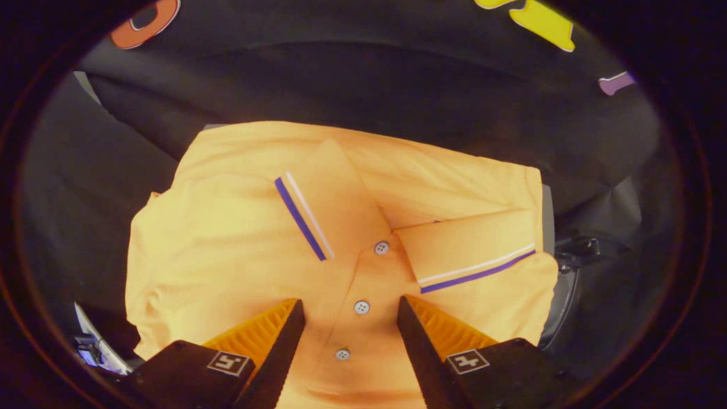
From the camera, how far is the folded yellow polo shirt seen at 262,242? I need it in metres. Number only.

0.126

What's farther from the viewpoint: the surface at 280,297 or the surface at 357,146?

surface at 357,146

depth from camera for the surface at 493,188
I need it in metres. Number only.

0.145

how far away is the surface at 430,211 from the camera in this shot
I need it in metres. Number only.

0.133

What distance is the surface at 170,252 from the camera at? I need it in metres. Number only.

0.115

